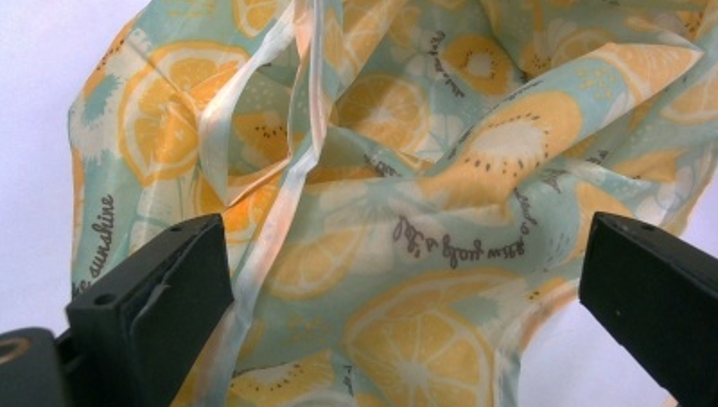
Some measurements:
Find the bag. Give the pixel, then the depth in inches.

(x=435, y=124), 8.6 in

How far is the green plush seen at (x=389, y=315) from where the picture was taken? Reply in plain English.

I can't spot any green plush.

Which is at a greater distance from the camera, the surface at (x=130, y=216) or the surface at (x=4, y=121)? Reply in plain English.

From the camera's viewpoint, the farther of the surface at (x=130, y=216) and the surface at (x=4, y=121) is the surface at (x=4, y=121).

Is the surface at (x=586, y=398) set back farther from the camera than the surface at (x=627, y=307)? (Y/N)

Y

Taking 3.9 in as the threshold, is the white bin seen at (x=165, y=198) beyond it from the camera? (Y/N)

I don't see any white bin in this image.

